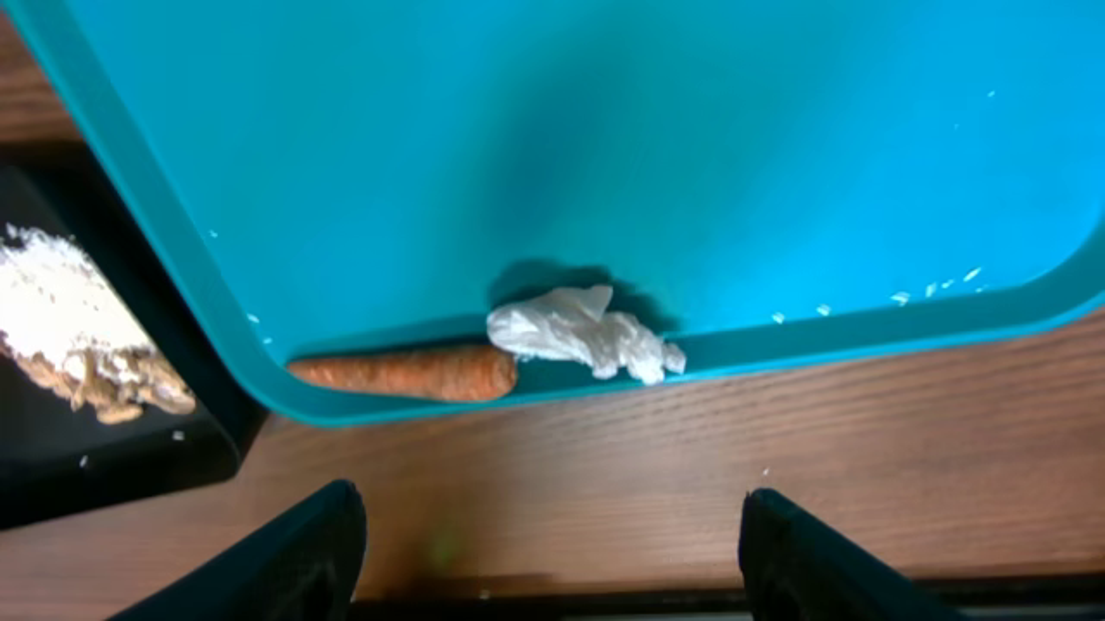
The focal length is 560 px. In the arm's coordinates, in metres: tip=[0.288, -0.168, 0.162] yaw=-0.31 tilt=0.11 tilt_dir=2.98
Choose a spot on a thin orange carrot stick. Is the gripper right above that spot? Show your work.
Thin orange carrot stick: at (467, 371)
Spot straight below the gripper: (596, 214)
Gap right in the image ≈ -0.055 m
Gap up in the image ≈ -0.069 m
Image right, in the arm's axes = (cos(yaw), sin(yaw)) = (cos(-0.31), sin(-0.31)) = (0.952, -0.305)
Image up, in the arm's axes = (-sin(yaw), cos(yaw)) = (0.305, 0.952)
Move = gap right × image right + gap up × image up = -0.055 × (0.952, -0.305) + (-0.069) × (0.305, 0.952) = (-0.073, -0.049) m
Goal = tip + move = (0.288, -0.168) + (-0.073, -0.049) = (0.215, -0.217) m
Length of the move = √((-0.073)² + (-0.049)²) = 0.088 m
Lined up (within 0.02 m)? 0.088 ≥ 0.02, so no
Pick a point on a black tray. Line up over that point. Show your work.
Black tray: at (82, 464)
Spot straight below the gripper: (596, 214)
Gap right in the image ≈ -0.328 m
Gap up in the image ≈ -0.186 m
Image right, in the arm's axes = (cos(yaw), sin(yaw)) = (cos(-0.31), sin(-0.31)) = (0.952, -0.305)
Image up, in the arm's axes = (-sin(yaw), cos(yaw)) = (0.305, 0.952)
Move = gap right × image right + gap up × image up = -0.328 × (0.952, -0.305) + (-0.186) × (0.305, 0.952) = (-0.369, -0.077) m
Goal = tip + move = (0.288, -0.168) + (-0.369, -0.077) = (-0.081, -0.245) m
Length of the move = √((-0.369)² + (-0.077)²) = 0.377 m
Lined up before the move (within 0.02 m)? 0.377 ≥ 0.02, so no
